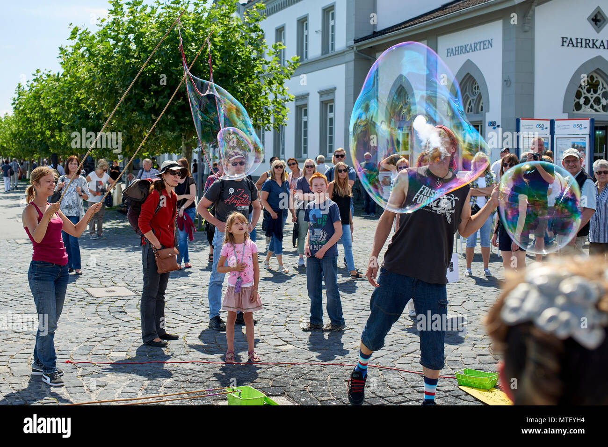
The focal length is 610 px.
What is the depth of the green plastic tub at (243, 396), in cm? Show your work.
Edges: (226, 395), (265, 395)
Actual span ≈ 27.2 cm
Apparent span = 265 - 226 = 39 px
Distance = focal length × actual span / apparent span = 610 × 27.2 / 39 = 425.4 cm
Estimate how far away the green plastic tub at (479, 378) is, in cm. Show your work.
Edges: (455, 375), (497, 381)
Actual span ≈ 34.2 cm
Apparent span = √((497 - 455)² + (381 - 375)²) = 42 px
Distance = focal length × actual span / apparent span = 610 × 34.2 / 42 = 496.7 cm
